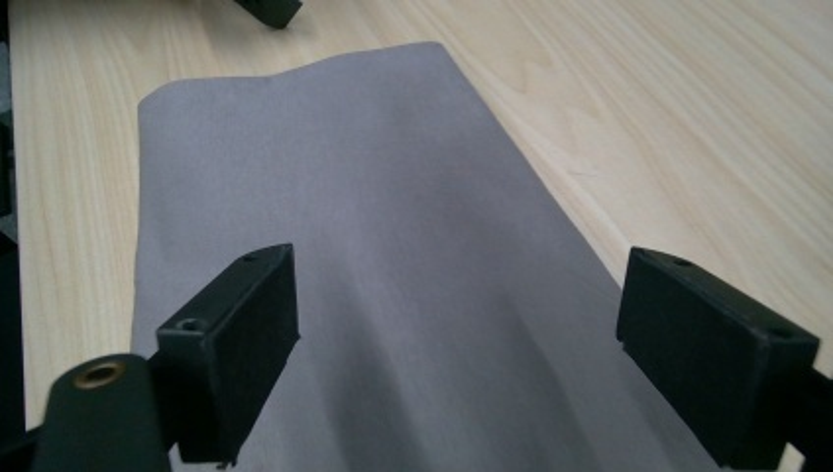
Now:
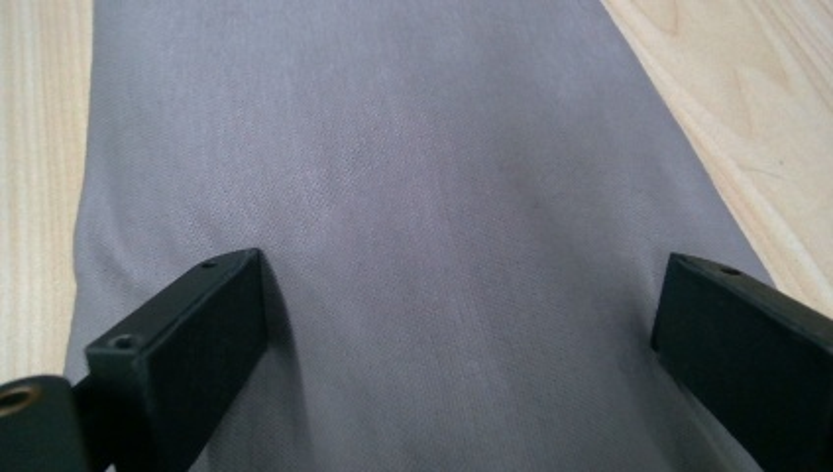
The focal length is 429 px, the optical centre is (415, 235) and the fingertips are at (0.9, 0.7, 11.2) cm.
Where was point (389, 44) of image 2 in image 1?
[328, 122]
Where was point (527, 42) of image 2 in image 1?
[417, 111]
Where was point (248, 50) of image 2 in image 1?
[242, 134]
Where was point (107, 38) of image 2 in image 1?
[153, 138]
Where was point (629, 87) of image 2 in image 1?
[485, 132]
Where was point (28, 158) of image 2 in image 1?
[97, 223]
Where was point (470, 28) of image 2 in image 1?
[378, 107]
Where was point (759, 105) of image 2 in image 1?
[581, 132]
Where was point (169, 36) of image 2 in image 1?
[193, 132]
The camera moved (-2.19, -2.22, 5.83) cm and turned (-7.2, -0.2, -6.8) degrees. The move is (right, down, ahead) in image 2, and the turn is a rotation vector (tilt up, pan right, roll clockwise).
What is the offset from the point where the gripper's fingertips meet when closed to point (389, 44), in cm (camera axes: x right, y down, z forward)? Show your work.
Same point in image 1: (328, 122)
Lens distortion: small
Without the rotation = (328, 122) rotated by (7.2, 0.2, 6.8) degrees = (344, 52)
Disparity in x = 344 - 389 = -45 px
Pixels from centre = 344 - 415 = -71 px
Depth = (focal length × move right - pixels from centre × move ahead) / disparity = (429 × (-2.19) - (-71) × 5.83) / (-45) = (-939.51 - (-413.93)) / (-45) = -525.58 / (-45) = 11.7 cm
Right of the camera = (x - centre x) × depth / focal length = (389 - 415) × 11.7 / 429 = -0.7 cm
Down from the camera = (y - centre y) × depth / focal length = (44 - 235) × 11.7 / 429 = -5.2 cm
Offset = (right, down, depth) - fingertips = (-0.7, -5.2, 11.7) - (0.9, 0.7, 11.2) = (-1.6, -5.9, 0.5) cm
Between the fingers? no
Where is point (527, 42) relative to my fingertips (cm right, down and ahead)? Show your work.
Same point in image 1: (417, 111)
Lens distortion: small
Without the rotation = (417, 111) rotated by (7.2, 0.2, 6.8) degrees = (437, 51)
Disparity in x = 437 - 527 = -90 px
Pixels from centre = 437 - 415 = 22 px
Depth = (focal length × move right - pixels from centre × move ahead) / disparity = (429 × (-2.19) - 22 × 5.83) / (-90) = (-939.51 - 128.26) / (-90) = -1067.77 / (-90) = 11.9 cm
Right of the camera = (x - centre x) × depth / focal length = (527 - 415) × 11.9 / 429 = 3.1 cm
Down from the camera = (y - centre y) × depth / focal length = (42 - 235) × 11.9 / 429 = -5.4 cm
Offset = (right, down, depth) - fingertips = (3.1, -5.4, 11.9) - (0.9, 0.7, 11.2) = (2.2, -6.1, 0.7) cm
Between the fingers? no
